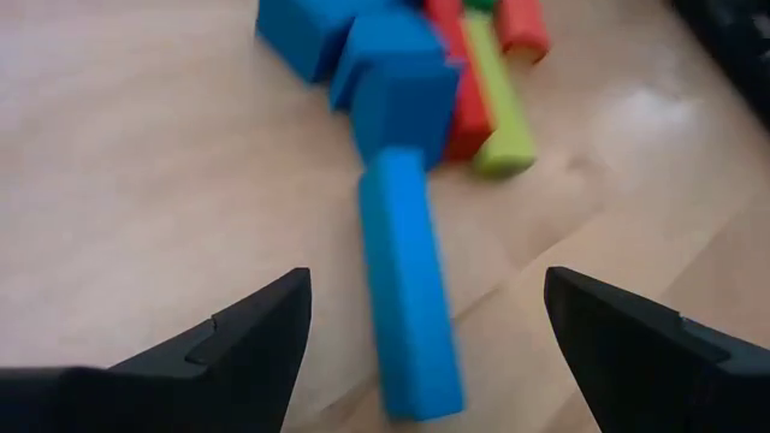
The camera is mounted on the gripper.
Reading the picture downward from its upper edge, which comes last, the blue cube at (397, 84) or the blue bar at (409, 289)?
the blue bar
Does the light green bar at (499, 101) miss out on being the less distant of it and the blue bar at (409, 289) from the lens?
yes
